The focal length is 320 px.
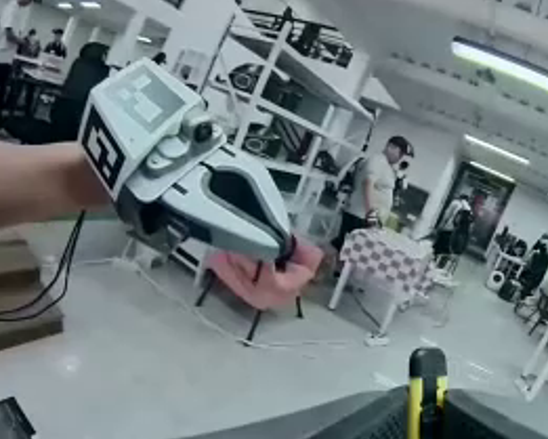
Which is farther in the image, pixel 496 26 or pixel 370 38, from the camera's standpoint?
pixel 370 38

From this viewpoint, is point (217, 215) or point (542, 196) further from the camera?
point (542, 196)

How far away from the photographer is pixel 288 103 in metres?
3.243

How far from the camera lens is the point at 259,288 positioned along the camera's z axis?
7.597 feet

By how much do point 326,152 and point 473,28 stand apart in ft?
8.469

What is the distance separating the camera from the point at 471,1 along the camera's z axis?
211.9cm

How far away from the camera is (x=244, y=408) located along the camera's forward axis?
1762 millimetres

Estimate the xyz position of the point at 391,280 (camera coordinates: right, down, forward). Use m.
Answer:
(1.039, 0.569, 2.756)

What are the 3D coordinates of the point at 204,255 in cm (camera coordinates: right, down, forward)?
(-60.1, 30.1, 294.3)

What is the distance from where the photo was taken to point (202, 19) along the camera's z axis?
26.591ft

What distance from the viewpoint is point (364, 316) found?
10.416 ft

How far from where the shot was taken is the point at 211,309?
8.748ft

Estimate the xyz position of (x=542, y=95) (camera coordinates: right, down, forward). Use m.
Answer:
(3.190, -1.699, 2.858)

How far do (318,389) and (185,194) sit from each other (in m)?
2.122

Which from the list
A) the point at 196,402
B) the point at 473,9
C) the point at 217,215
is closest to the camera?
the point at 217,215

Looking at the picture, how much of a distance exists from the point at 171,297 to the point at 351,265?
5.221 ft

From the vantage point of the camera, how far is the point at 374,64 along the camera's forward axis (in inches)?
180.47

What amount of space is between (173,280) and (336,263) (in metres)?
1.729

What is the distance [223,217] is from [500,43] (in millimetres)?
3541

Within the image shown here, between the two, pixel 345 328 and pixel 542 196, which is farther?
pixel 542 196

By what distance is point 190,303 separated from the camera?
267.2 centimetres

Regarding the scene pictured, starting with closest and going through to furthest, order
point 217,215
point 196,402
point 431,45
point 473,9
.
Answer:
point 217,215
point 196,402
point 473,9
point 431,45

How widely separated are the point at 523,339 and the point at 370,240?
311.9 cm
